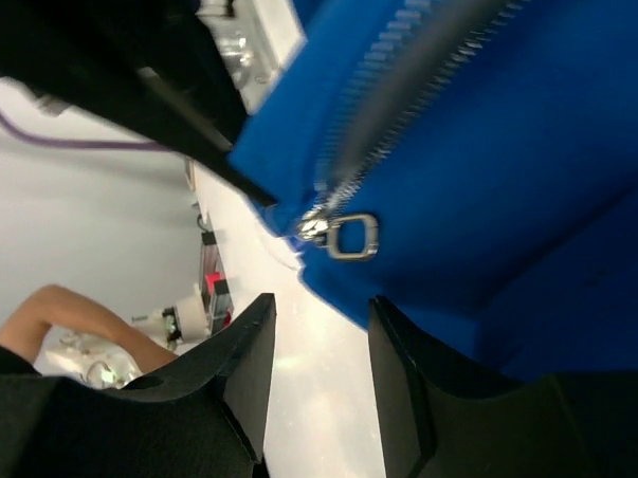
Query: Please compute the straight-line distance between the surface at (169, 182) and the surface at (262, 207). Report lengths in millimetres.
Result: around 1148 mm
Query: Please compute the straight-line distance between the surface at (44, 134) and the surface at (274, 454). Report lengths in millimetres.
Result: around 878 mm
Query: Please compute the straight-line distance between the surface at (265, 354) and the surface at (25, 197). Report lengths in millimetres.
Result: around 1210 mm
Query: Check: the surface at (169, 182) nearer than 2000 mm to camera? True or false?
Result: true
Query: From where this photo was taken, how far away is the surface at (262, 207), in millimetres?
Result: around 169 mm
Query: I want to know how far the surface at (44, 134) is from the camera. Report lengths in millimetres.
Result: around 980 mm
